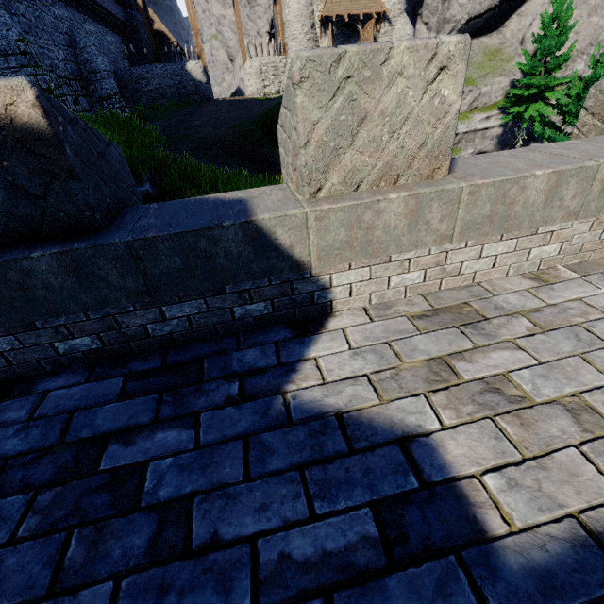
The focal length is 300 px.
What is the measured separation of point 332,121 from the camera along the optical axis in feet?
7.54

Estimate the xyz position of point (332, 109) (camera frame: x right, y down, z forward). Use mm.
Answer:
(229, -1440, 2254)

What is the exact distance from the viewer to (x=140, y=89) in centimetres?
2753

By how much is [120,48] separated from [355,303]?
132ft

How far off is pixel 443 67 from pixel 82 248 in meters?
2.96

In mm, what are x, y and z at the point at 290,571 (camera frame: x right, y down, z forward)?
(-55, 1262, 1415)

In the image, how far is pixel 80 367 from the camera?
2.67 m

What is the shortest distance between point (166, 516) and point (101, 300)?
164 centimetres

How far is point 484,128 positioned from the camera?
30.8 meters

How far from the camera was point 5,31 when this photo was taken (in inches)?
469

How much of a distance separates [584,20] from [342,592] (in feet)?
147

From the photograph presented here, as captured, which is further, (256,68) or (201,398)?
(256,68)

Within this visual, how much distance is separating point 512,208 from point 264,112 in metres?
21.0

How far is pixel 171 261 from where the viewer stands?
7.71 ft

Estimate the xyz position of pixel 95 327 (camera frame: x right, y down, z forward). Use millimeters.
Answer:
(-1727, 209, 2529)

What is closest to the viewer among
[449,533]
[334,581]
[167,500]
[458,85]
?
[334,581]

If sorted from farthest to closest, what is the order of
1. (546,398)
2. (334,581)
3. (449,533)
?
(546,398) → (449,533) → (334,581)

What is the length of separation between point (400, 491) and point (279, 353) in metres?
1.34

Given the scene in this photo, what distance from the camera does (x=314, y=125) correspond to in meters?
2.29

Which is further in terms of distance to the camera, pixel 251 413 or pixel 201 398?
pixel 201 398

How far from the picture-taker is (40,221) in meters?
2.26

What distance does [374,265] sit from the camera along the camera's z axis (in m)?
2.78

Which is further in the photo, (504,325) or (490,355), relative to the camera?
(504,325)
